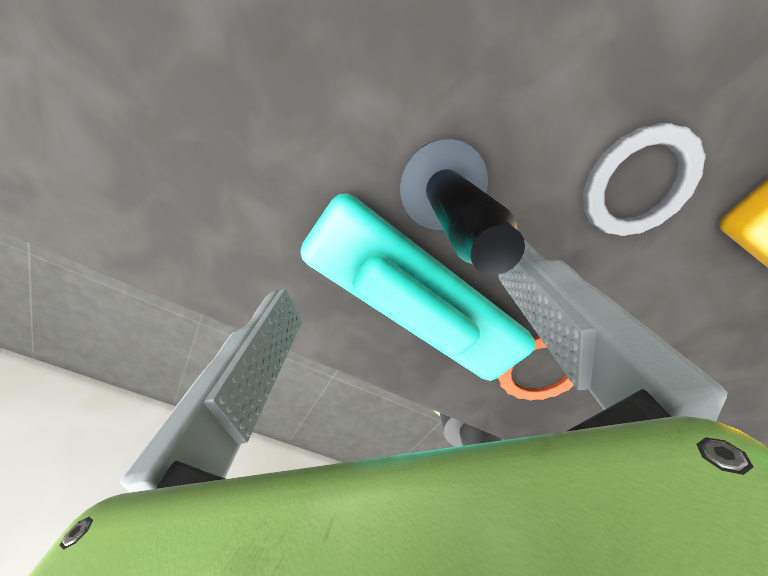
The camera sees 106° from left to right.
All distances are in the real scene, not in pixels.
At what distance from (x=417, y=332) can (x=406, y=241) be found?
0.057m

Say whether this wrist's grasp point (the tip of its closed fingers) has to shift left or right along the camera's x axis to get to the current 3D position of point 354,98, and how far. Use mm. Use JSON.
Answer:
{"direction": "left", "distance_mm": 19}

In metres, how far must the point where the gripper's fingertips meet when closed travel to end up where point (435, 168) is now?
0.073

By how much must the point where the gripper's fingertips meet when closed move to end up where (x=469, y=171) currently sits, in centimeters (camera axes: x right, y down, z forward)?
(4.5, -6.4, 1.9)

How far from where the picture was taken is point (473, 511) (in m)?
0.036

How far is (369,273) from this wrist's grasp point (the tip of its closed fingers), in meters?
0.021

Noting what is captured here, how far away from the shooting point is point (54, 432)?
3.765ft

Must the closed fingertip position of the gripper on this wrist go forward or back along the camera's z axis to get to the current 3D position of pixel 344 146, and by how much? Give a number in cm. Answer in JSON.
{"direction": "forward", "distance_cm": 2.3}

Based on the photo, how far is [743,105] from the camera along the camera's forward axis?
0.156m

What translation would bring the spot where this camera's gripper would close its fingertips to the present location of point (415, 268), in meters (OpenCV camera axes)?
(0.016, -0.010, 0.033)

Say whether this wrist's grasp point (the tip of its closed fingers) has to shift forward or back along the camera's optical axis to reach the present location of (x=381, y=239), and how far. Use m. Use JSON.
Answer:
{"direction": "forward", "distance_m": 0.025}

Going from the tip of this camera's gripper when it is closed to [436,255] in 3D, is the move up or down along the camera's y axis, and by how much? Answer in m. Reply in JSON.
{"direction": "up", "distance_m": 0.021}

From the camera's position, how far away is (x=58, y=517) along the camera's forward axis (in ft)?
3.258

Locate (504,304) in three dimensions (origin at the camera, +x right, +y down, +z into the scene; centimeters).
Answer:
(9.1, 1.2, 22.0)

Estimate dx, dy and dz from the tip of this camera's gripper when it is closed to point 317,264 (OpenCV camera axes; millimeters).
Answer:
(-44, -13, 33)

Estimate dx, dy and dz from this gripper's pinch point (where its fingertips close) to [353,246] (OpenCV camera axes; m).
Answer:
(-0.021, -0.023, 0.026)

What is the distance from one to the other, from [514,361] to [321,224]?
0.550 feet

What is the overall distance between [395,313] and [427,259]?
0.130 ft

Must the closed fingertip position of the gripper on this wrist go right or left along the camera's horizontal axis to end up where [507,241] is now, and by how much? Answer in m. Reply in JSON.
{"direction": "right", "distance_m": 0.033}

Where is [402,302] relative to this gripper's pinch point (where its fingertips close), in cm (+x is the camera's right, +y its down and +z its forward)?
(0.8, 1.0, 2.4)
